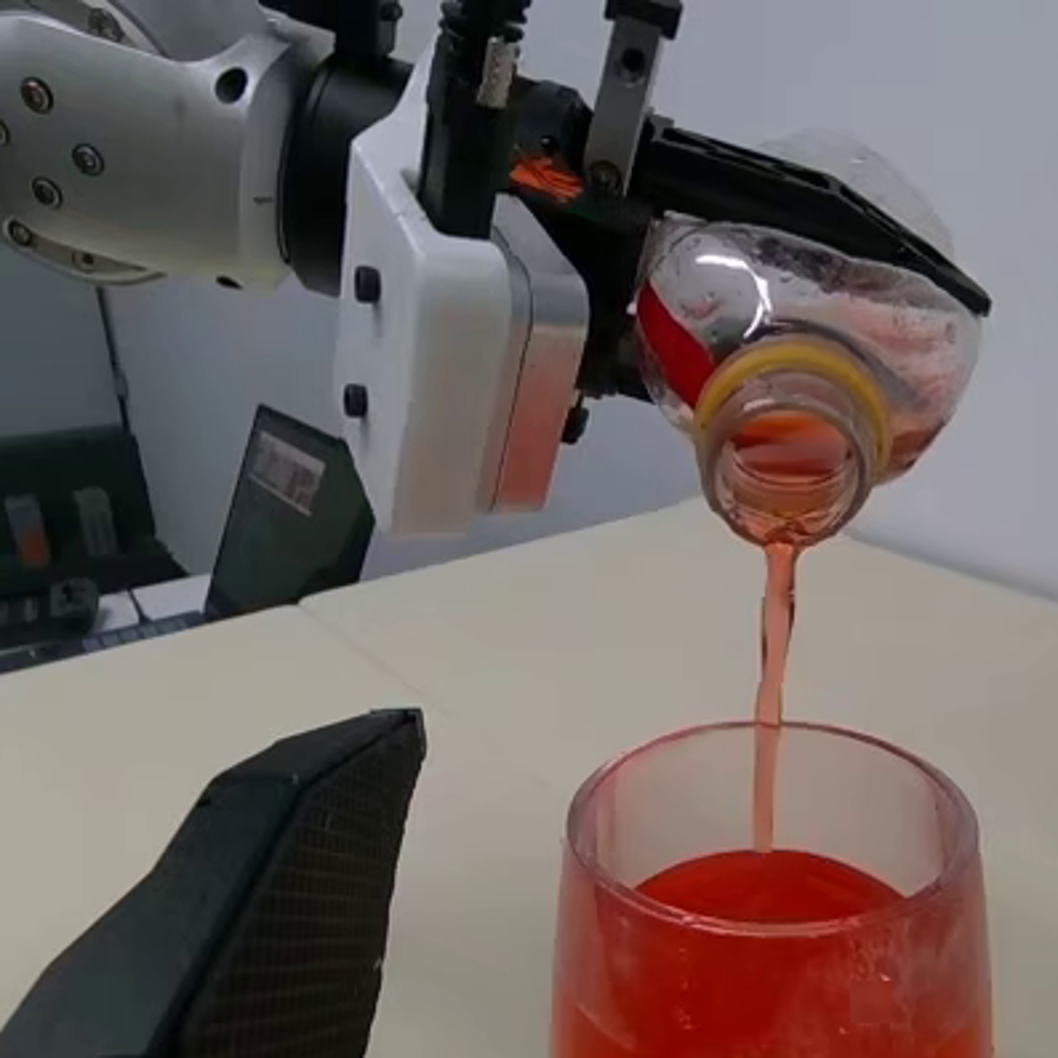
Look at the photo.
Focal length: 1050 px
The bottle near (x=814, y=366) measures 6 cm across.
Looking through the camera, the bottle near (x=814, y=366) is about 17 cm away.
